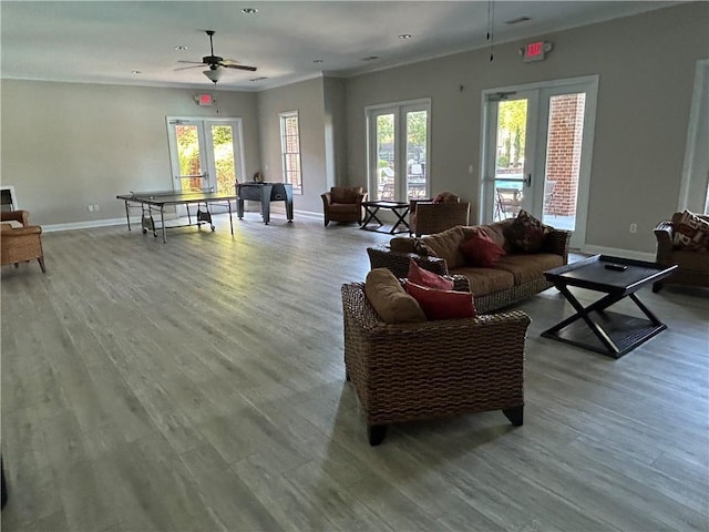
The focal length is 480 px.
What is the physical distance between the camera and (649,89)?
5305mm

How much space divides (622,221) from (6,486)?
20.2ft

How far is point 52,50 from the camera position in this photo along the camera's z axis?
6.50 meters

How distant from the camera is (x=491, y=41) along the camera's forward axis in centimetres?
658

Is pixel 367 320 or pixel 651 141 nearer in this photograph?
pixel 367 320

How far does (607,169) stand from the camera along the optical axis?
5.76 meters

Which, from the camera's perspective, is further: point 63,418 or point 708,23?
point 708,23

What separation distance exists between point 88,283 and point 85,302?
797mm

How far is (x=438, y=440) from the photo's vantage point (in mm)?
2295

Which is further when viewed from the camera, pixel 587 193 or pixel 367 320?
pixel 587 193

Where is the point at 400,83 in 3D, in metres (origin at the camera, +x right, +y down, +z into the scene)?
(0.79, -3.13, 8.22)

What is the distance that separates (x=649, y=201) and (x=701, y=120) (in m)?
0.95

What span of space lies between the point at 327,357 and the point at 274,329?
70cm

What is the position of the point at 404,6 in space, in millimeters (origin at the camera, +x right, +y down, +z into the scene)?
(521, -2687, 4945)

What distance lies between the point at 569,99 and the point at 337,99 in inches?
181

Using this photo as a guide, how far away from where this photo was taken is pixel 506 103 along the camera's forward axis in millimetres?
6734

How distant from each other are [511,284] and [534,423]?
1.62m

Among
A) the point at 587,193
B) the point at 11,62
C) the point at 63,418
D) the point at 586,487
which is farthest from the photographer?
the point at 11,62

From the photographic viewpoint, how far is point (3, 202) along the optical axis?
27.7ft

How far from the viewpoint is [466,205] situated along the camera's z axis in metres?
6.88

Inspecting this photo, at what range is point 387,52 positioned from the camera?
7402 mm

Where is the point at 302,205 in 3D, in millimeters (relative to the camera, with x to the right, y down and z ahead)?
(-1119, -1311, 10383)

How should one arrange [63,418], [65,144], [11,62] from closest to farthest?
[63,418] < [11,62] < [65,144]
